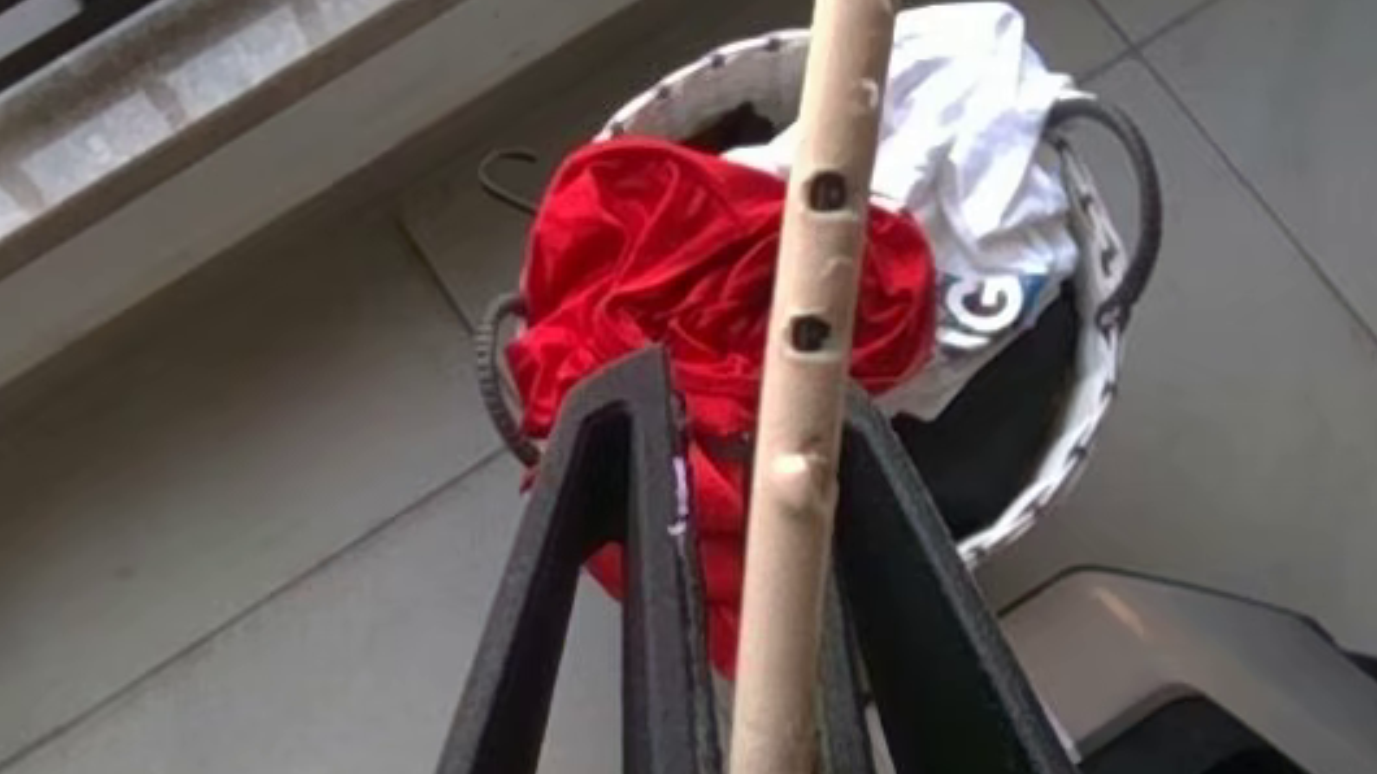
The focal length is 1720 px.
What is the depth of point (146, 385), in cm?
142.0
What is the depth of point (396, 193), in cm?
144.5
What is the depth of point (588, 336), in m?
1.012
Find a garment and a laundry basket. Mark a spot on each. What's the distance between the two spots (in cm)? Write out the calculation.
Garment: at (970, 183), depth ≈ 105.2 cm
Laundry basket: at (752, 71), depth ≈ 111.2 cm
Difference across the image ≈ 15.1 cm
Depth difference = 111.2 − 105.2 = 6.0 cm
Straight-line distance = √(difference across the image² + depth difference²) = √(15.1² + 6.0²) = 16.2 cm
